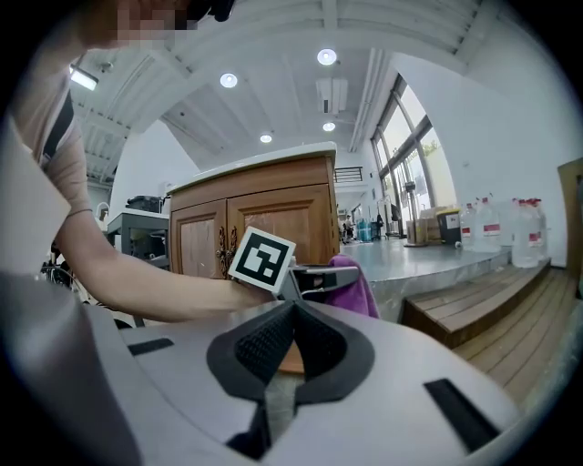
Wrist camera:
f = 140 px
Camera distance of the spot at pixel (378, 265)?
About 1.003 metres.

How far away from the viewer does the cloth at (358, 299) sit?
About 0.203 metres.

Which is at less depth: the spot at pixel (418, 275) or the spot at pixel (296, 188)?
The spot at pixel (296, 188).

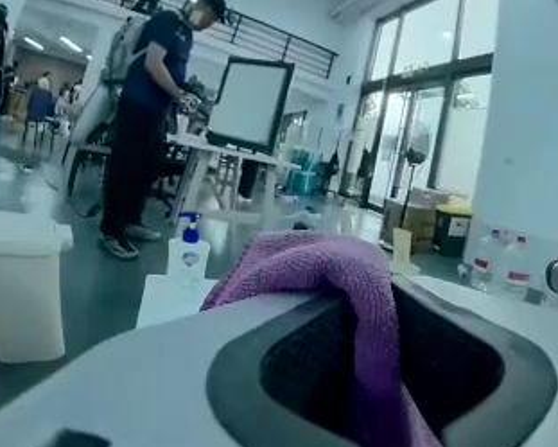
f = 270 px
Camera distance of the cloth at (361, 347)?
About 0.091 metres.

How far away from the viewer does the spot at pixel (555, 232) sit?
About 1.795 metres.

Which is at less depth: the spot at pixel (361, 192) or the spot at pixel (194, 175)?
The spot at pixel (194, 175).

